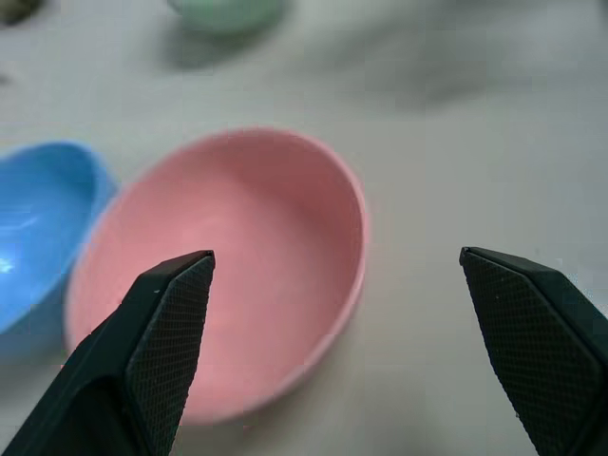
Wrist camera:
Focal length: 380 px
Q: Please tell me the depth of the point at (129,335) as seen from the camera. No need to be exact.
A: approximately 6 cm
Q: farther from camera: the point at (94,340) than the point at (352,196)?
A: no
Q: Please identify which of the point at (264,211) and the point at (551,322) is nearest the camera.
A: the point at (551,322)
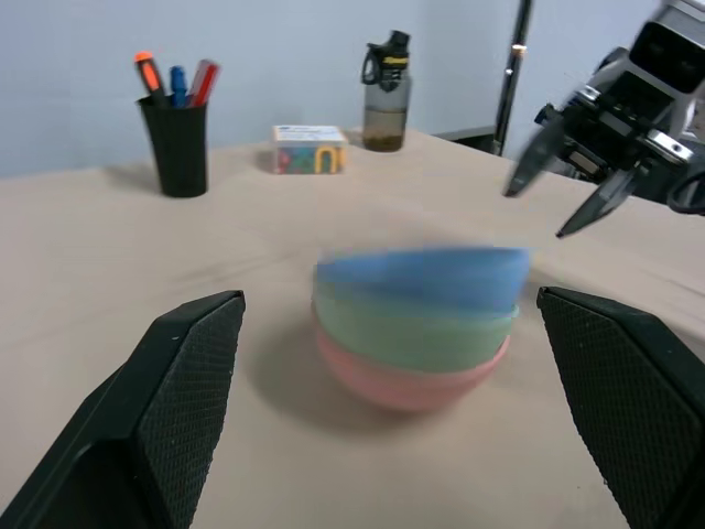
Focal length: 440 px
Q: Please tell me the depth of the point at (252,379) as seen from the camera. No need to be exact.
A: approximately 30 cm
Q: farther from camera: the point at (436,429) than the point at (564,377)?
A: yes
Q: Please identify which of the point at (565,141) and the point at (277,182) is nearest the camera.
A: the point at (565,141)
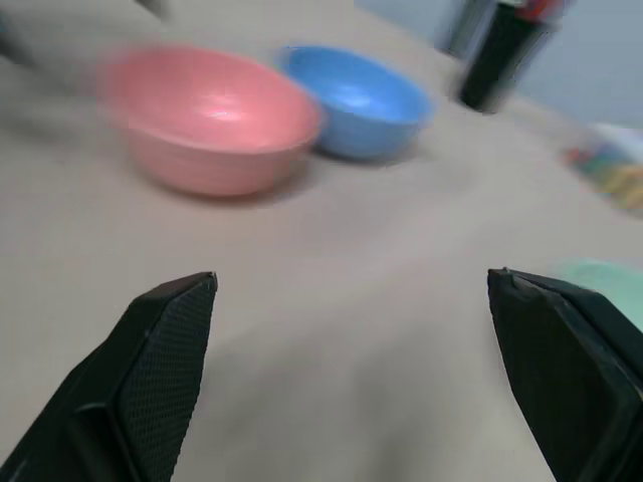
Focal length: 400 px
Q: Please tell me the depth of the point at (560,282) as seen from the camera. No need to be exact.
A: approximately 8 cm
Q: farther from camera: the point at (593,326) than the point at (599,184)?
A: no
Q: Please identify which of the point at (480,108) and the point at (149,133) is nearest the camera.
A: the point at (149,133)
